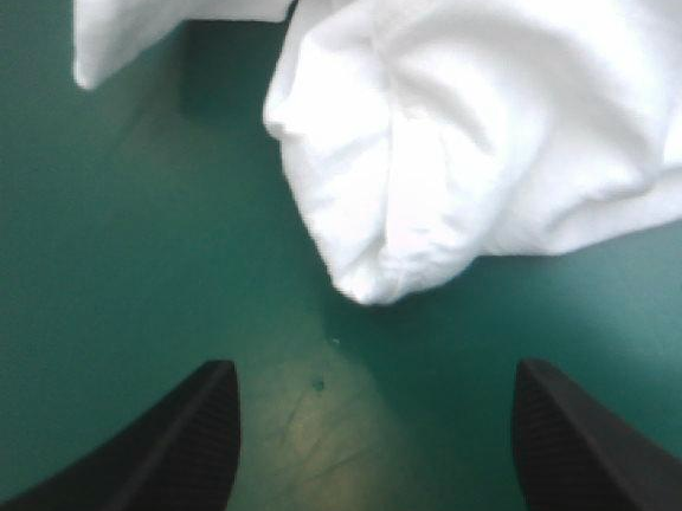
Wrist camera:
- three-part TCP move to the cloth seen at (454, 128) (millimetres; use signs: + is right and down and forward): (17, -50, 35)
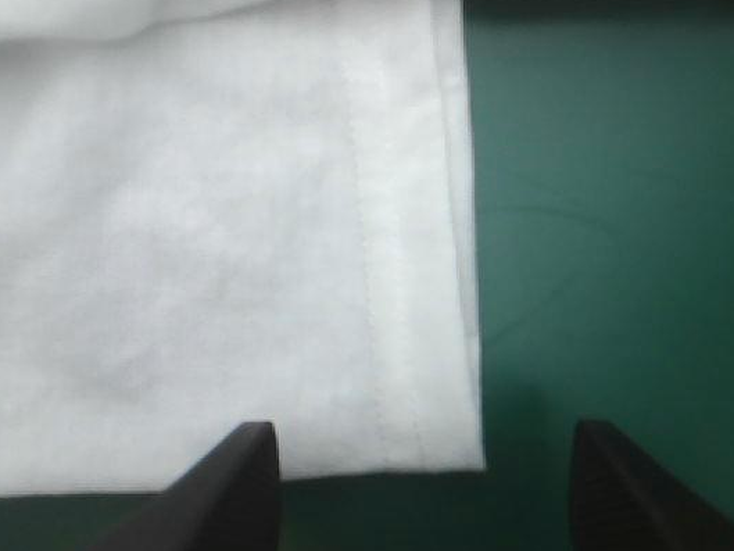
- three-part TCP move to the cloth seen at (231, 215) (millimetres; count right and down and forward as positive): (-39, -38, 29)
